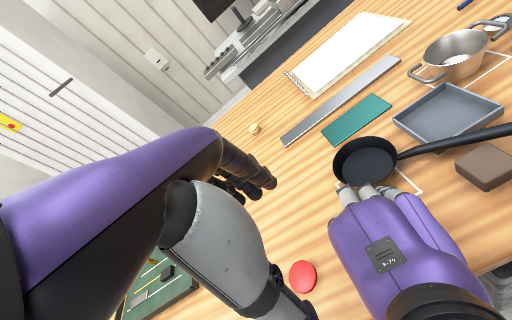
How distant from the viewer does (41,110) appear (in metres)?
1.806

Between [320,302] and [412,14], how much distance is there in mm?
896

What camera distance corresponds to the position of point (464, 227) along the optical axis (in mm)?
379

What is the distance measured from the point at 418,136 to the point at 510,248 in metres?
0.234

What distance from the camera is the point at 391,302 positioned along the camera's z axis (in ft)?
0.685

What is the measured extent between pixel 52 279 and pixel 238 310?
4.49 inches

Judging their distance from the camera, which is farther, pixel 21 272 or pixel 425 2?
pixel 425 2

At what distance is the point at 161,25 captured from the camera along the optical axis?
2.574 m

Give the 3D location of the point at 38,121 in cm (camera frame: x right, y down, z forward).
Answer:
(-176.0, -31.1, 184.7)

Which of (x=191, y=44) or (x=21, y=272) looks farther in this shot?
(x=191, y=44)

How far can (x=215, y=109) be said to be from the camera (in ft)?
10.896

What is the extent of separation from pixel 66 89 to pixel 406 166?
2266 millimetres

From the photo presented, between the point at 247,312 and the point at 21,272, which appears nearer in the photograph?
the point at 21,272

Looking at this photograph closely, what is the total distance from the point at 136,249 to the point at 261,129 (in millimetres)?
850

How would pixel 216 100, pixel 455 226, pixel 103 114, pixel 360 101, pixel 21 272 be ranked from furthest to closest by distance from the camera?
pixel 216 100 → pixel 103 114 → pixel 360 101 → pixel 455 226 → pixel 21 272

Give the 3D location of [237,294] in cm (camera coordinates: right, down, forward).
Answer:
(-1.1, 8.1, 13.8)

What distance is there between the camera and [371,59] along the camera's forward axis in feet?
2.454

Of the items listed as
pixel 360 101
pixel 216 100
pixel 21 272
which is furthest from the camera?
pixel 216 100

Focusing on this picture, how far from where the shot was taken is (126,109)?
201.5cm

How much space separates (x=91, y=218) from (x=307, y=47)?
3.833ft

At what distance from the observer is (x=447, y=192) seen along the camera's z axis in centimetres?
42.0

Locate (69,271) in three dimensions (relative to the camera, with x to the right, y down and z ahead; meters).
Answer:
(-0.059, 0.035, 0.072)

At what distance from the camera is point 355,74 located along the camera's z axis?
0.756 meters
